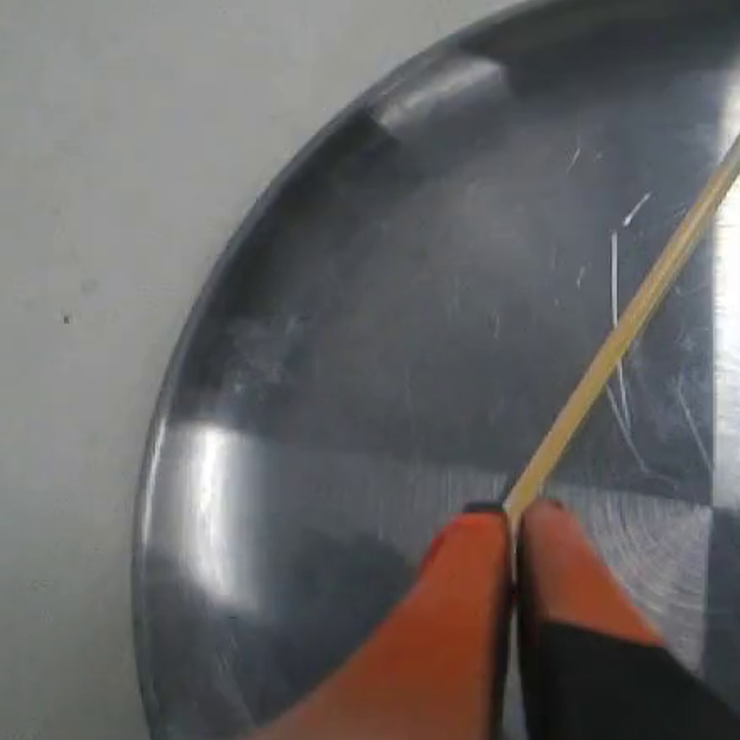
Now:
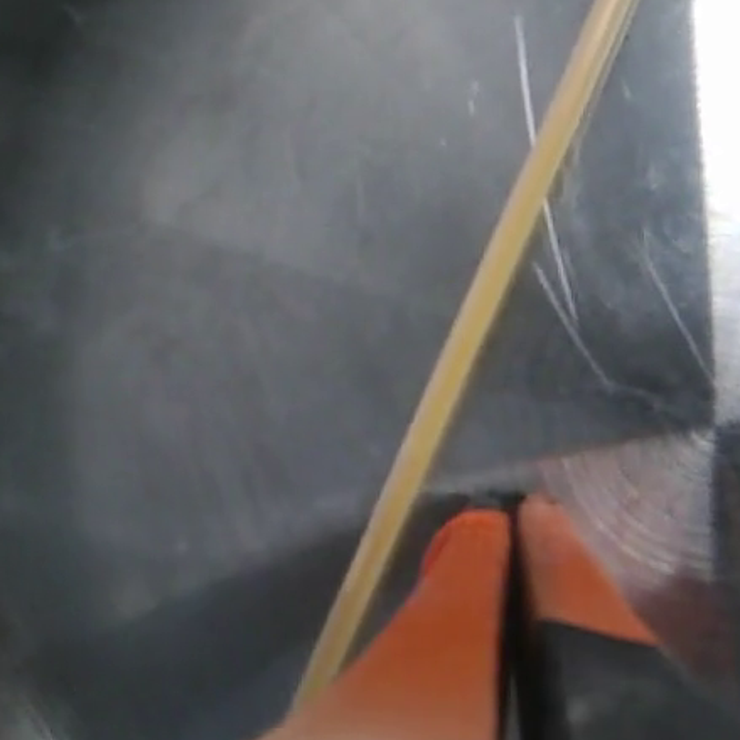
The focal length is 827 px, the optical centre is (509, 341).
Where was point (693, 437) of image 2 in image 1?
[697, 511]
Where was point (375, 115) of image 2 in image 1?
[516, 278]
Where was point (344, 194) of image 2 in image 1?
[488, 324]
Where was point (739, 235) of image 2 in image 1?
out of view
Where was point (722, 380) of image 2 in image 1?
[720, 477]
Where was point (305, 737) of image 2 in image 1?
on the gripper
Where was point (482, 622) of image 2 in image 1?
on the gripper
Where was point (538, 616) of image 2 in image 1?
on the gripper
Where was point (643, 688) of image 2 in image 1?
on the gripper
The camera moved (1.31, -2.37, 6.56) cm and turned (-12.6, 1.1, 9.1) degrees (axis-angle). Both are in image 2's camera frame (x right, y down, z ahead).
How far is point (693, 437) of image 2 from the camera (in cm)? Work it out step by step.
In image 1: (697, 511)
Lens distortion: small
Without the rotation = (697, 511) rotated by (12.6, -1.1, -9.1) degrees = (687, 297)
Disparity in y = 297 - 437 = -140 px
Pixels from centre = 297 - 341 = -44 px
Depth = (focal length * move down - pixels from centre * move ahead) / disparity = (827 * (-2.37) - (-44) * 6.56) / (-140) = (-1959.99 - (-288.64)) / (-140) = -1671.35 / (-140) = 11.9 cm
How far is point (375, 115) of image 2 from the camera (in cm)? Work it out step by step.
In image 1: (516, 278)
Lens distortion: small
Without the rotation = (516, 278) rotated by (12.6, -1.1, -9.1) degrees = (475, 91)
Disparity in x = 475 - 375 = 100 px
Pixels from centre = 475 - 509 = -34 px
Depth = (focal length * move right - pixels from centre * move ahead) / disparity = (827 * 1.31 - (-34) * 6.56) / 100 = (1083.37 - (-223.04)) / 100 = 1306.41 / 100 = 13.1 cm
